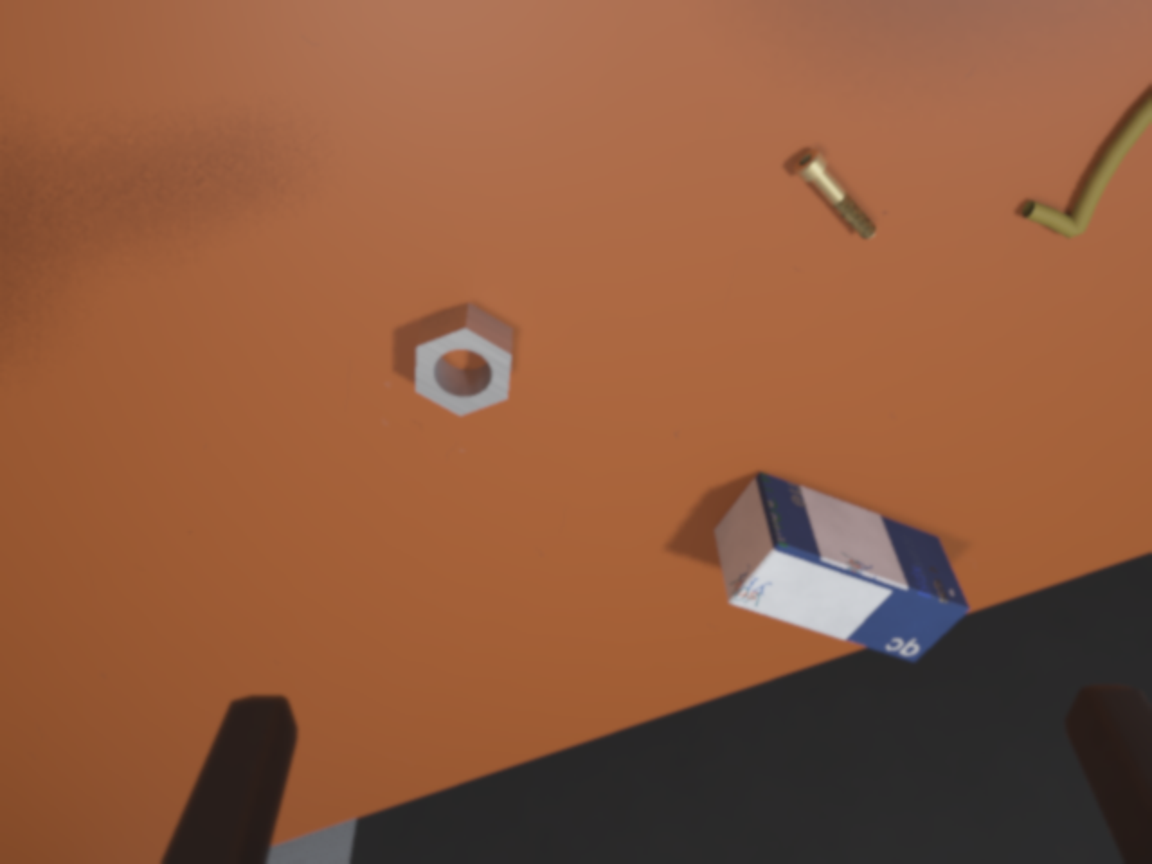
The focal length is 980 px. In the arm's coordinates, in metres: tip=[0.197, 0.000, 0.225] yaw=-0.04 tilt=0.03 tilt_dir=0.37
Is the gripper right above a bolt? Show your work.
Bolt: pixel (834, 193)
Going straight down, the gripper lands at: (597, 60)
Error right in the picture ~ 0.074 m
Error up in the picture ~ -0.041 m
Picture right, in the arm's axes = (cos(yaw), sin(yaw)) = (cos(-0.04), sin(-0.04)) = (0.999, -0.040)
Picture up, in the arm's axes = (-sin(yaw), cos(yaw)) = (0.040, 0.999)
Move = error right * picture right + error up * picture up = 0.074 * (0.999, -0.040) + (-0.041) * (0.040, 0.999) = (0.072, -0.044) m
Target = tip + move = (0.197, 0.000) + (0.072, -0.044) = (0.269, -0.044) m
Length of the move = sqrt(0.072**2 + (-0.044)**2) = 0.084 m
Lined up (within 0.02 m)? 0.084 >= 0.02, so no
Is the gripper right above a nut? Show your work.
Nut: pixel (452, 378)
Going straight down, the gripper lands at: (597, 60)
Error right in the picture ~ -0.054 m
Error up in the picture ~ -0.108 m
Picture right, in the arm's axes = (cos(yaw), sin(yaw)) = (cos(-0.04), sin(-0.04)) = (0.999, -0.040)
Picture up, in the arm's axes = (-sin(yaw), cos(yaw)) = (0.040, 0.999)
Move = error right * picture right + error up * picture up = -0.054 * (0.999, -0.040) + (-0.108) * (0.040, 0.999) = (-0.058, -0.106) m
Target = tip + move = (0.197, 0.000) + (-0.058, -0.106) = (0.139, -0.106) m
Length of the move = sqrt((-0.058)**2 + (-0.106)**2) = 0.121 m
Lined up (within 0.02 m)? 0.121 >= 0.02, so no
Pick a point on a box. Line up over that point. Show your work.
Box: pixel (837, 569)
Going straight down, the gripper lands at: (597, 60)
Error right in the picture ~ 0.087 m
Error up in the picture ~ -0.178 m
Picture right, in the arm's axes = (cos(yaw), sin(yaw)) = (cos(-0.04), sin(-0.04)) = (0.999, -0.040)
Picture up, in the arm's axes = (-sin(yaw), cos(yaw)) = (0.040, 0.999)
Move = error right * picture right + error up * picture up = 0.087 * (0.999, -0.040) + (-0.178) * (0.040, 0.999) = (0.080, -0.181) m
Target = tip + move = (0.197, 0.000) + (0.080, -0.181) = (0.277, -0.181) m
Length of the move = sqrt(0.080**2 + (-0.181)**2) = 0.198 m
Lined up to begin with (within 0.02 m)? 0.198 >= 0.02, so no
